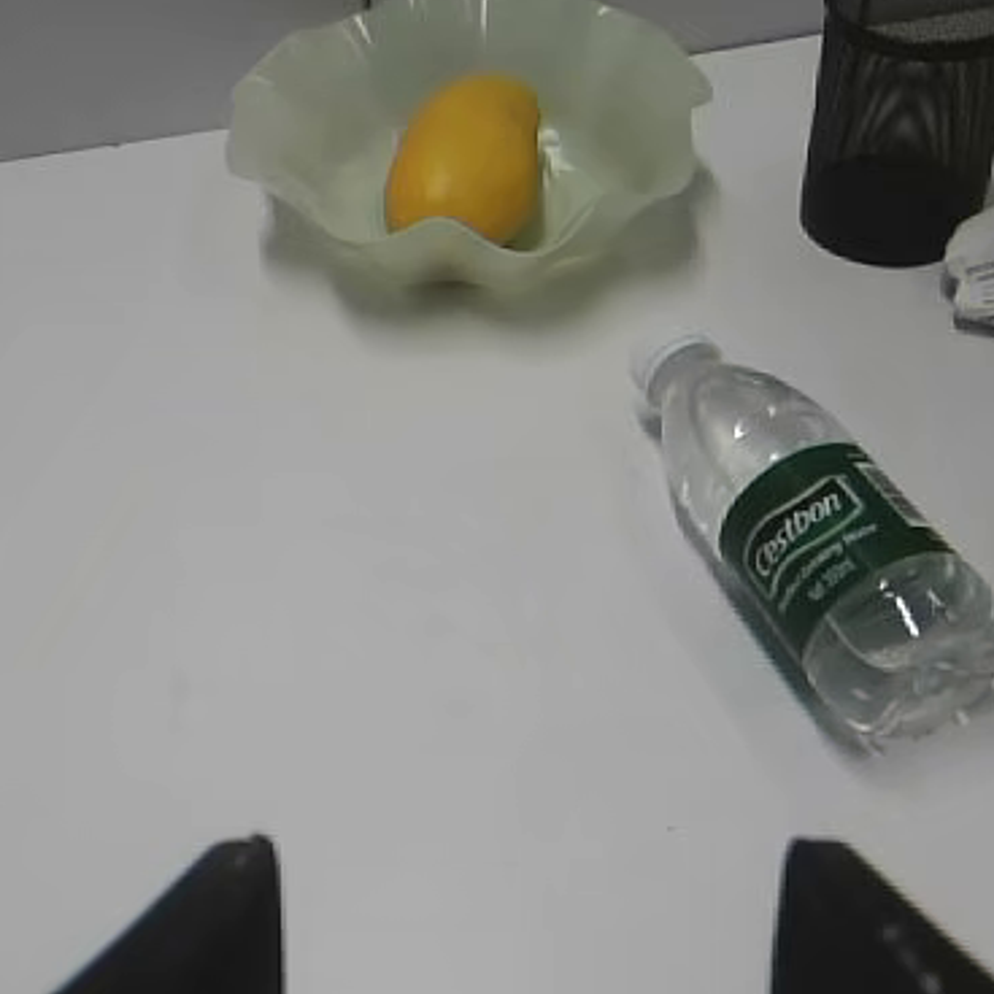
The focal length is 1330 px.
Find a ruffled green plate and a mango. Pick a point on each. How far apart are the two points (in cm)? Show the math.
Ruffled green plate: at (309, 117), depth: about 62.5 cm
Mango: at (463, 160), depth: about 56.1 cm
Difference across the image: about 8.4 cm
Depth difference = 62.5 - 56.1 = 6.4 cm
Total distance = sqrt(difference across the image^2 + depth difference^2) = sqrt(8.4^2 + 6.4^2) = 10.6 cm
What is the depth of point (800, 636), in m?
0.410
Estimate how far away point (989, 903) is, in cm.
38.0
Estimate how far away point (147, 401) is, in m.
0.546
